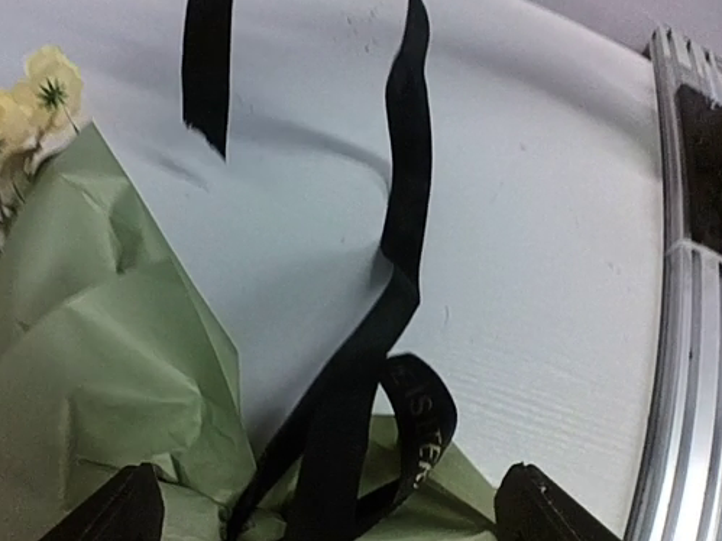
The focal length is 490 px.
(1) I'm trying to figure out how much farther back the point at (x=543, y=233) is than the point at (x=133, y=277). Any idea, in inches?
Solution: around 6.1 inches
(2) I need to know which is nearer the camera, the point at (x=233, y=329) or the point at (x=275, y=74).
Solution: the point at (x=233, y=329)
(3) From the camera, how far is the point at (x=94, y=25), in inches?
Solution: around 13.8 inches
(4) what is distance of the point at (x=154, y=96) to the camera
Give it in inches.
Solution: around 12.6 inches
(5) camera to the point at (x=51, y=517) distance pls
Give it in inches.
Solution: around 4.7 inches
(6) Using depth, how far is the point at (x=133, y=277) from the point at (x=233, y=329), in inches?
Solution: around 4.0 inches
